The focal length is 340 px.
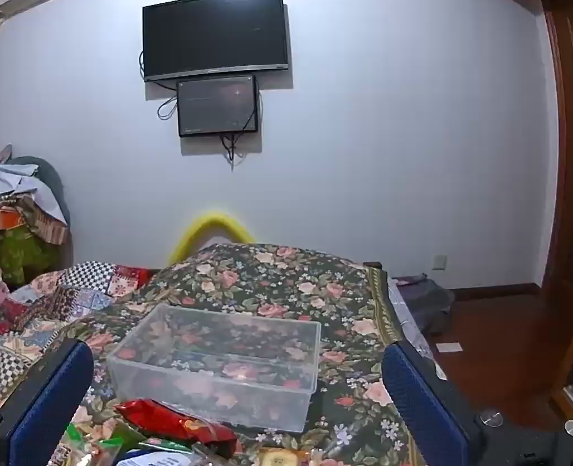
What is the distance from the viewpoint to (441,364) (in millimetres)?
1355

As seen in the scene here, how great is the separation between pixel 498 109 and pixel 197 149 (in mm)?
1719

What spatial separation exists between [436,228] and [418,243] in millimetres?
138

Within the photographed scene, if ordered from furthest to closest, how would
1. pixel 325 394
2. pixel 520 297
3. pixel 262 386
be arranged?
pixel 520 297 → pixel 325 394 → pixel 262 386

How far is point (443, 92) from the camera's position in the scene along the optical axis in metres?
1.615

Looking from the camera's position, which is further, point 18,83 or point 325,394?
point 18,83

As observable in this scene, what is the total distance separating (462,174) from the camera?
1735 mm

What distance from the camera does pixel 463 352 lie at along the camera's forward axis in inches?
56.14

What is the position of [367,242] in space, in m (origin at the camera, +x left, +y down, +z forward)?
(-0.437, 0.049, 1.824)

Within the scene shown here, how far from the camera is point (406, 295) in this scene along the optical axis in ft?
5.288

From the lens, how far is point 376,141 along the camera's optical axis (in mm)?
1681

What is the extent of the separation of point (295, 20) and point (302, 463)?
1.777 m

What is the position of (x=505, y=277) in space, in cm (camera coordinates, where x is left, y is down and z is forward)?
(-145.0, 26.7, 192.1)

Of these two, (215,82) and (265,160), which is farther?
(265,160)

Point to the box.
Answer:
[218, 370]

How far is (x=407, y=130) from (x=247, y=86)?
834mm

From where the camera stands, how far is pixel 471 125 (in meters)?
1.663

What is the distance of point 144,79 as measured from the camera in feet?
4.929
